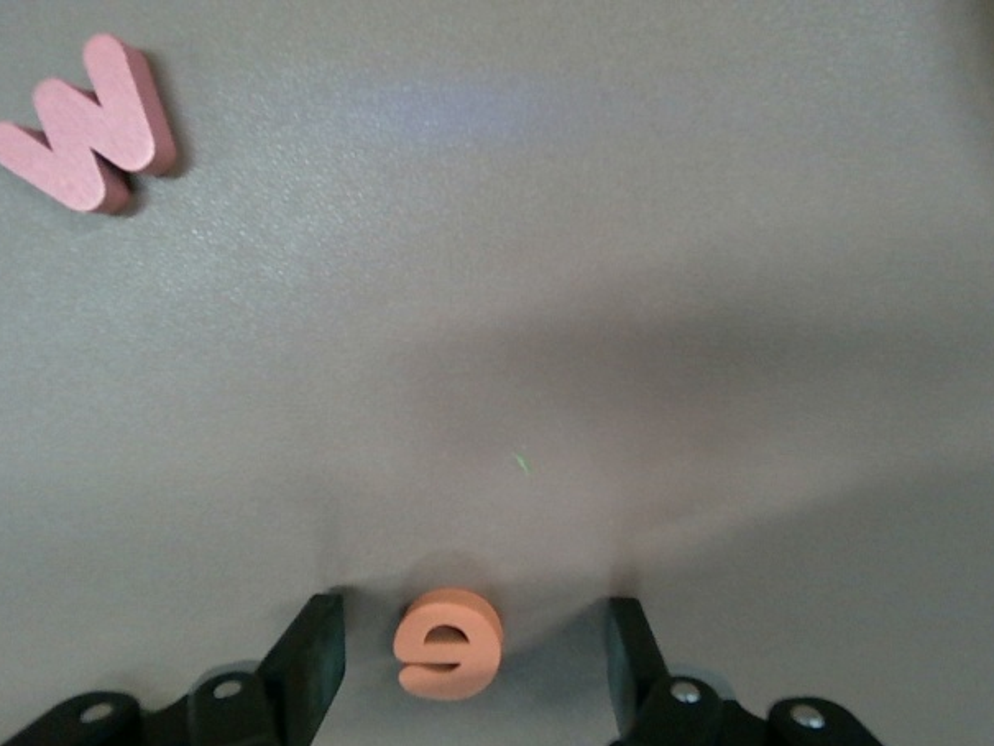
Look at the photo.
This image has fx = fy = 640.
- left-right and up-down from the gripper axis to the pink letter at 117,122: 2.8 inches to the left, 4.7 inches up
